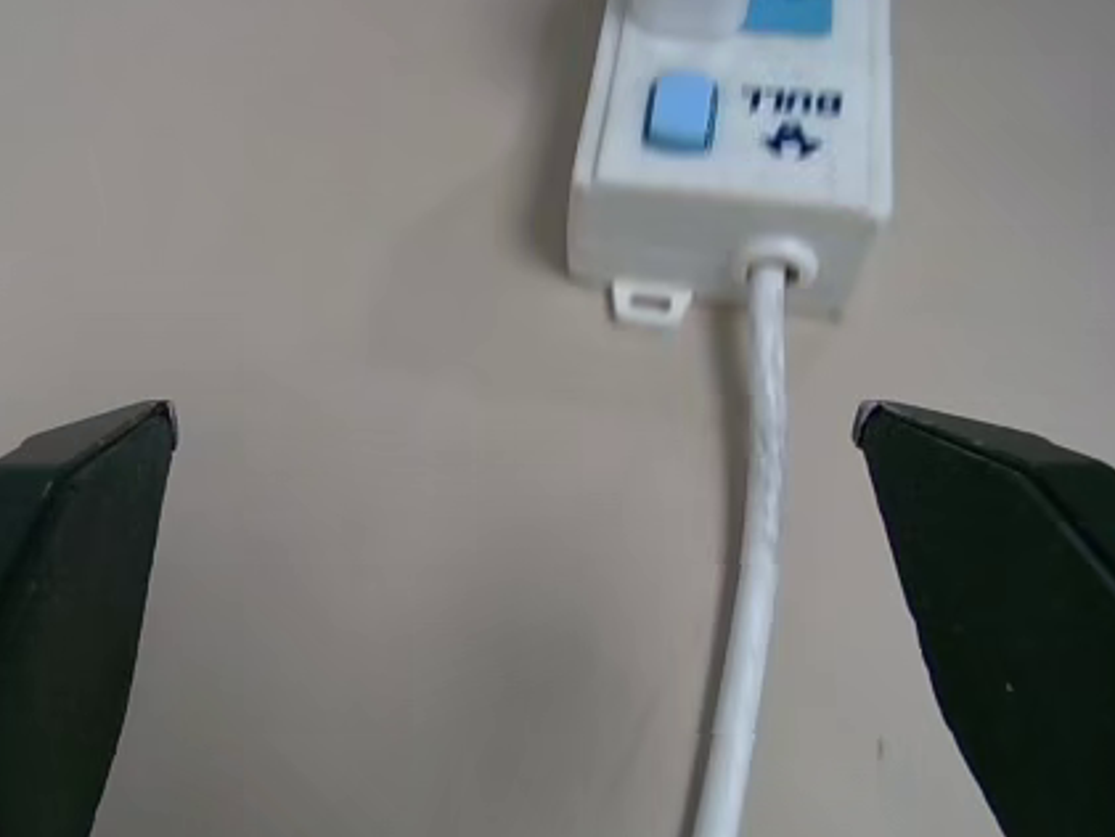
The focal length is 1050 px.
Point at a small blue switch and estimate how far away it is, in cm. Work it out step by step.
Position in the image: (684, 115)
Endpoints: (644, 112), (716, 112)
Span in pixels = 716 - 644 = 72 px
Actual span: about 1.3 cm
Depth = focal length * actual span / span in pixels = 1050 * 1.3 / 72 = 19.0 cm
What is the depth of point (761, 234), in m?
0.197
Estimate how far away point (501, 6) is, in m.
0.271
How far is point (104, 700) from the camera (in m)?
0.082
